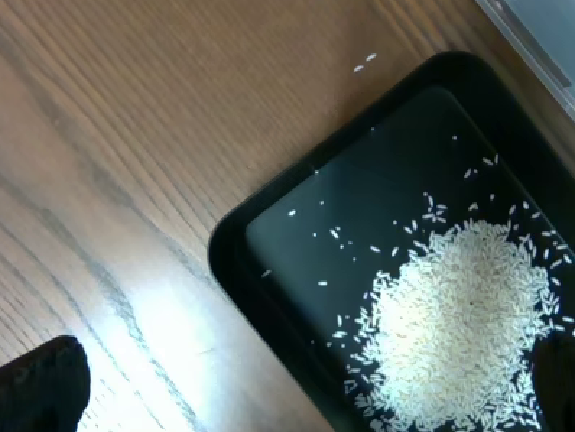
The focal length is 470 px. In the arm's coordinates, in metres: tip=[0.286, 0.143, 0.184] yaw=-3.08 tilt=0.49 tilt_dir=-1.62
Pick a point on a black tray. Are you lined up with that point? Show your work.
Black tray: pixel (450, 120)
Spot straight below the gripper: (286, 259)
Offset right in the image ≈ 0.099 m
Offset up in the image ≈ 0.085 m
Image right, in the arm's axes = (cos(yaw), sin(yaw)) = (cos(-3.08), sin(-3.08)) = (-0.998, -0.062)
Image up, in the arm's axes = (-sin(yaw), cos(yaw)) = (0.062, -0.998)
Move = offset right × image right + offset up × image up = 0.099 × (-0.998, -0.062) + 0.085 × (0.062, -0.998) = (-0.094, -0.091) m
New position = tip + move = (0.286, 0.143) + (-0.094, -0.091) = (0.192, 0.052) m
Length of the move = √((-0.094)² + (-0.091)²) = 0.131 m
Lined up (within 0.02 m)? 0.131 ≥ 0.02, so no
